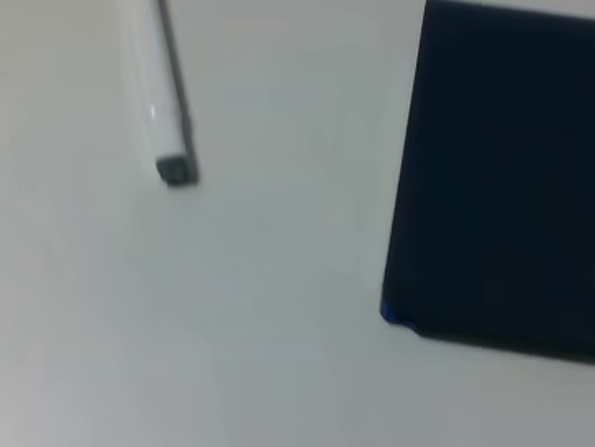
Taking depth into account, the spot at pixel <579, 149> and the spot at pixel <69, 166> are 210 mm apart.
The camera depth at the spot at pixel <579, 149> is 407 mm.
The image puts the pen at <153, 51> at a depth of 429 mm.
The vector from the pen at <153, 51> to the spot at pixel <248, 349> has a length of 140 mm.
